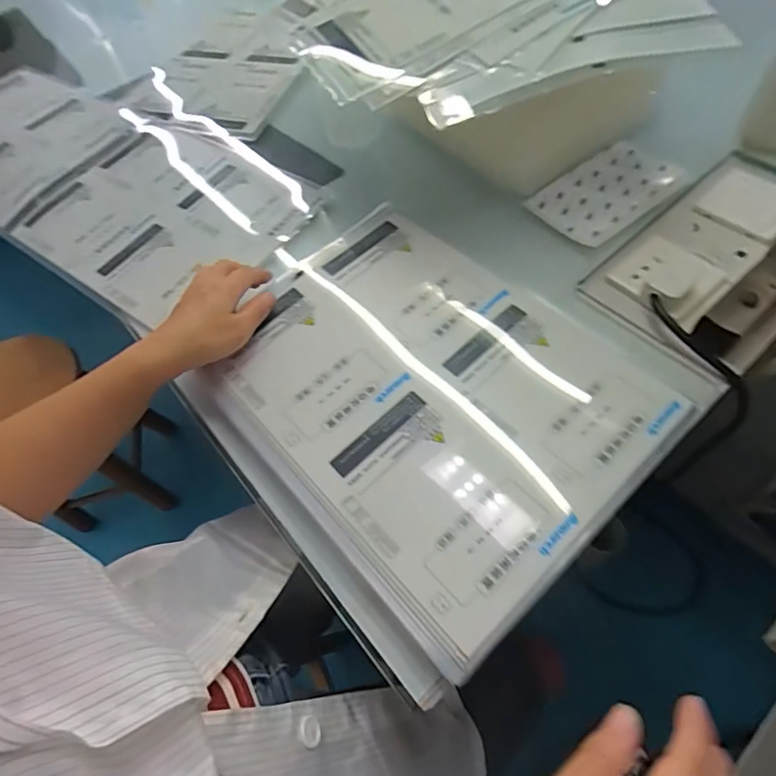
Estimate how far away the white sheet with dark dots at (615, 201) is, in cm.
56.6
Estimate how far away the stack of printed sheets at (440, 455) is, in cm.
45.4
